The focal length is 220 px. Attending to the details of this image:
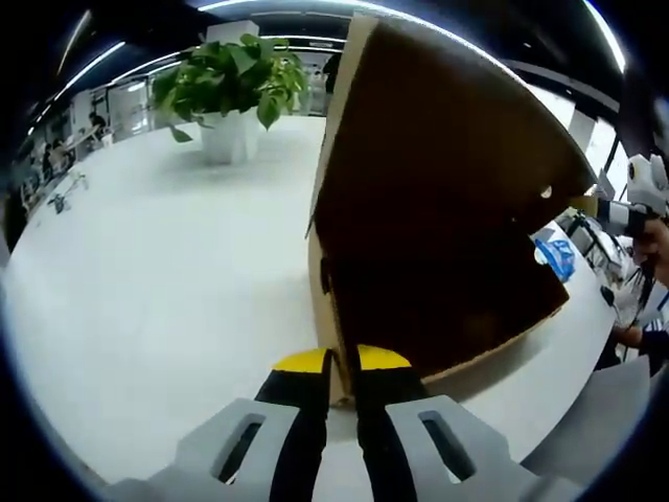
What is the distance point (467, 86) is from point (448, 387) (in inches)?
10.43

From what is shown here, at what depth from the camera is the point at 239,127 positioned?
37.5cm

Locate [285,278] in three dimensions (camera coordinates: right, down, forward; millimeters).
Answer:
(-63, 33, 238)

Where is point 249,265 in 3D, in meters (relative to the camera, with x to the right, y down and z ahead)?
(-0.109, 0.019, 0.242)

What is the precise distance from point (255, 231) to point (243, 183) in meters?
0.148

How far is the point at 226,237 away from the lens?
10.51 inches

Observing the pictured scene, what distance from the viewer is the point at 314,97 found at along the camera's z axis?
2344 millimetres

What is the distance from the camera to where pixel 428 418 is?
5.0cm

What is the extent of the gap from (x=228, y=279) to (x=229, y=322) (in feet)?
0.177

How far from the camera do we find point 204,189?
0.342 m

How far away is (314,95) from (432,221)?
9.523 ft

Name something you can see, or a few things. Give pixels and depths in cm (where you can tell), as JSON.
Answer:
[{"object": "potted green plant", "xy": [231, 80], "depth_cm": 26.5}, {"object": "white table", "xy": [158, 293], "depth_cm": 18.6}, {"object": "brown cardboard shoe box", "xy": [439, 188]}]

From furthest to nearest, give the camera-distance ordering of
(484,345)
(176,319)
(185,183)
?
(185,183), (484,345), (176,319)

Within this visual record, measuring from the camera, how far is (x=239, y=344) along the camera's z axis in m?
0.174

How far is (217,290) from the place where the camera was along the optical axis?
210 mm

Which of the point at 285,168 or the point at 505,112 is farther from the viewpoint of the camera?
the point at 285,168

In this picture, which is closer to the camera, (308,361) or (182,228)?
(308,361)

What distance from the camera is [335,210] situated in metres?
0.196
